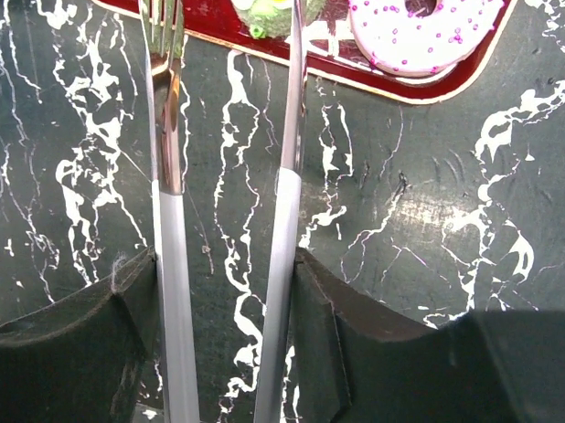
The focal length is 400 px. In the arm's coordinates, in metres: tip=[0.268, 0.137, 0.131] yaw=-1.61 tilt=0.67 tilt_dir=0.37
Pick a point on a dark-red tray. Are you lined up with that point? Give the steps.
Dark-red tray: at (214, 25)
Going straight down, the gripper lands at: (224, 254)
Offset right in the picture ≈ -0.045 m
Offset up in the picture ≈ 0.099 m
Picture right, in the arm's axes = (cos(yaw), sin(yaw)) = (cos(-1.61), sin(-1.61)) = (-0.039, -0.999)
Picture up, in the arm's axes = (-sin(yaw), cos(yaw)) = (0.999, -0.039)
Move = offset right * picture right + offset up * picture up = -0.045 * (-0.039, -0.999) + 0.099 * (0.999, -0.039) = (0.101, 0.041) m
Goal = tip + move = (0.268, 0.137) + (0.101, 0.041) = (0.369, 0.178) m
Distance to move = sqrt(0.101^2 + 0.041^2) = 0.109 m
Lined up (within 0.02 m)? 0.109 >= 0.02, so no
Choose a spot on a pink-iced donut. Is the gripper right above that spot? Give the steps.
Pink-iced donut: at (413, 46)
Going straight down, the gripper lands at: (224, 254)
Offset right in the picture ≈ 0.066 m
Offset up in the picture ≈ 0.081 m
Picture right, in the arm's axes = (cos(yaw), sin(yaw)) = (cos(-1.61), sin(-1.61)) = (-0.039, -0.999)
Picture up, in the arm's axes = (-sin(yaw), cos(yaw)) = (0.999, -0.039)
Move = offset right * picture right + offset up * picture up = 0.066 * (-0.039, -0.999) + 0.081 * (0.999, -0.039) = (0.078, -0.069) m
Goal = tip + move = (0.268, 0.137) + (0.078, -0.069) = (0.346, 0.068) m
Distance to move = sqrt(0.078^2 + (-0.069)^2) = 0.104 m
Lined up (within 0.02 m)? 0.104 >= 0.02, so no
